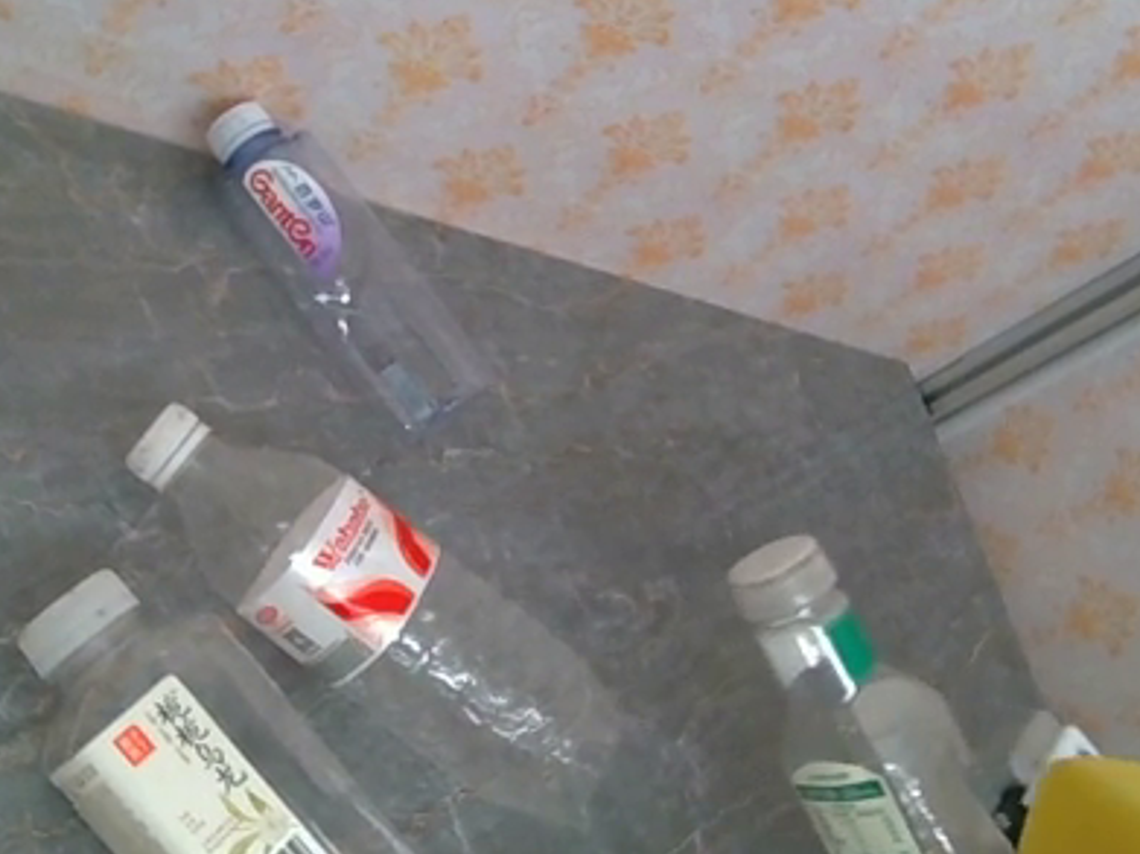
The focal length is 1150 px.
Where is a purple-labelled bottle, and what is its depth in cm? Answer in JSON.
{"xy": [371, 307], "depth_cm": 52.6}
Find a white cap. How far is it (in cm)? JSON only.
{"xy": [97, 598], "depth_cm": 38.6}
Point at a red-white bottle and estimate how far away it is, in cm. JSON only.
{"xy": [307, 555], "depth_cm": 42.3}
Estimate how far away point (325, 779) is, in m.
0.443
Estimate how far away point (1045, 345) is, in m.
0.847
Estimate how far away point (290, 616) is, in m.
0.430
